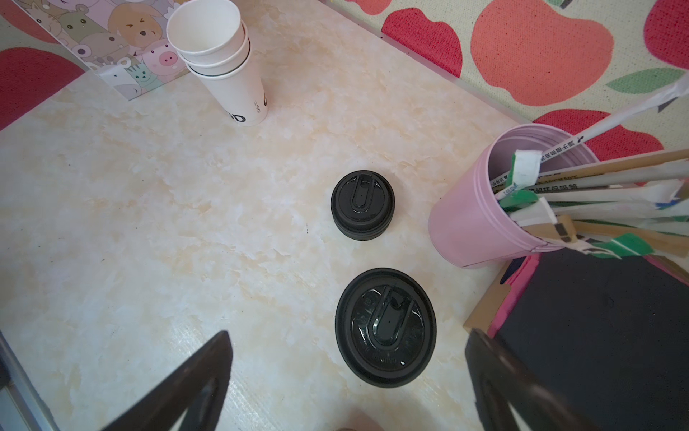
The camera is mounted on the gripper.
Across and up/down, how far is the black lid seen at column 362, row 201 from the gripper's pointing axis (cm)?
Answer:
Right 2.2 cm, down 5.2 cm.
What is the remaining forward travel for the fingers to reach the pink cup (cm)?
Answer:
~14.2 cm.
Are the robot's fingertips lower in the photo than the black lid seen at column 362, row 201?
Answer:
Yes.
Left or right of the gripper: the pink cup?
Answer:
Right.
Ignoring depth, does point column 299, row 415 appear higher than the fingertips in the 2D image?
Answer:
No.
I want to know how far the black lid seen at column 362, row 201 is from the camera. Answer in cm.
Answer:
~31.9 cm.
